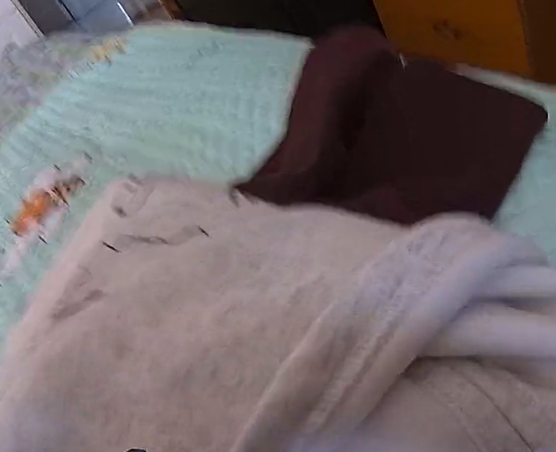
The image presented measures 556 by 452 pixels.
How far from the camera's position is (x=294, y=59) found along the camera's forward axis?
19.36 inches

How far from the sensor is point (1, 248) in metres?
0.574

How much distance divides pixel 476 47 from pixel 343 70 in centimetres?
91.2

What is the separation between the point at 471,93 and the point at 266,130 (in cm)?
16.7

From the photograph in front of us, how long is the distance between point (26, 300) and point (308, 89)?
1.021 feet

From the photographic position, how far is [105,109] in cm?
66.5

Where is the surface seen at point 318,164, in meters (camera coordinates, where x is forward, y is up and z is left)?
(0.317, 0.036, -0.023)

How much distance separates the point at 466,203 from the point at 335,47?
0.155 meters

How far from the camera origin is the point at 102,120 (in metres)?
0.644

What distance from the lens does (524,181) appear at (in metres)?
0.281

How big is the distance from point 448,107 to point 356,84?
5.9 cm

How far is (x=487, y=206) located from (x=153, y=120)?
383mm

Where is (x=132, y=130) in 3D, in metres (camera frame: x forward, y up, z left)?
(0.571, 0.106, 0.157)

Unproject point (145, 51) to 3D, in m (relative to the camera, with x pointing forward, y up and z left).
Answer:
(0.728, 0.249, 0.187)

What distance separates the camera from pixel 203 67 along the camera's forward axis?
1.912 feet

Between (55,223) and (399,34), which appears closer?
(55,223)

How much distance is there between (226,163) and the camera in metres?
0.427

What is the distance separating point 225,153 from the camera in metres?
0.437

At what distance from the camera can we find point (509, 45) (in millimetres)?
1041
